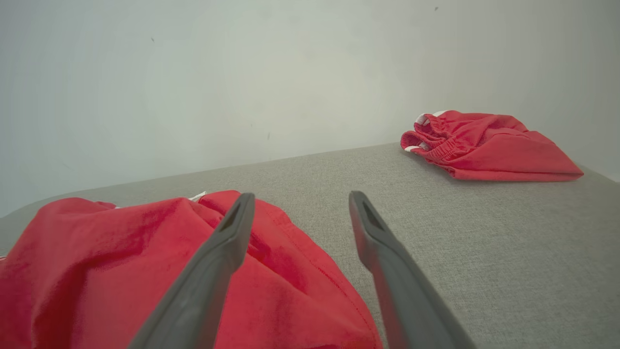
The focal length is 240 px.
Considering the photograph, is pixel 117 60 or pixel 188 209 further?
pixel 117 60

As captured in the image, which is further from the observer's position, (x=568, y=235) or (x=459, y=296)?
(x=568, y=235)

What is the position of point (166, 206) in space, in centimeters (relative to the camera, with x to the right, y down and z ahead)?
(-13.2, 1.3, 21.2)

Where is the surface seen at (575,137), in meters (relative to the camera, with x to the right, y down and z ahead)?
(0.643, -0.135, 0.548)

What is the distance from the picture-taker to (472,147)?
29.8 centimetres

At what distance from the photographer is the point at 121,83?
0.520 metres

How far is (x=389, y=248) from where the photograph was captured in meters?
0.081

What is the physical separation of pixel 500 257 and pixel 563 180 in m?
0.166

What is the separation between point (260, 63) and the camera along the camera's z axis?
0.499m

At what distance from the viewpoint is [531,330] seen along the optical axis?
0.474ft

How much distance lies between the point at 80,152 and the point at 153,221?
632 mm

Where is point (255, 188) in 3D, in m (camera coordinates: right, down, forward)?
(-0.082, -0.006, 0.344)

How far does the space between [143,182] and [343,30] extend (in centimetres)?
48.7

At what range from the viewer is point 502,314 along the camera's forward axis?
6.13 inches

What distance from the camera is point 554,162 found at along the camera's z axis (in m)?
0.266

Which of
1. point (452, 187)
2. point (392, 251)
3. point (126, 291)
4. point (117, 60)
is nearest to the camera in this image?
point (392, 251)

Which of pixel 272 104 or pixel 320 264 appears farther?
pixel 272 104

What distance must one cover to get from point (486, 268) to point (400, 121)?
43.6 centimetres

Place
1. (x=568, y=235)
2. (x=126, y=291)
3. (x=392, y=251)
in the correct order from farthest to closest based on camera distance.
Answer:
(x=568, y=235) → (x=126, y=291) → (x=392, y=251)

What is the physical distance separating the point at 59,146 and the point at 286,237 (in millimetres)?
760

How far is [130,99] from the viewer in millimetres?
537

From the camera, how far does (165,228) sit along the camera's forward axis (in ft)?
0.677

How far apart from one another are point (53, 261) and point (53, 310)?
0.037 meters
